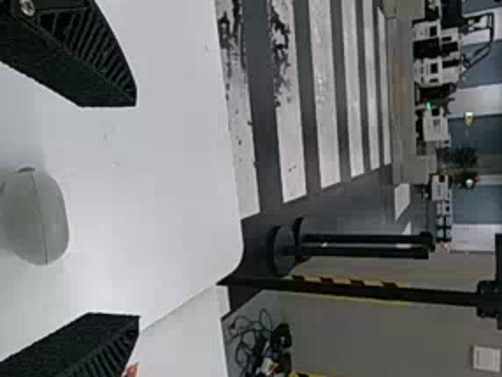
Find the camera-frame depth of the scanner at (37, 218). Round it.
0.24 metres.
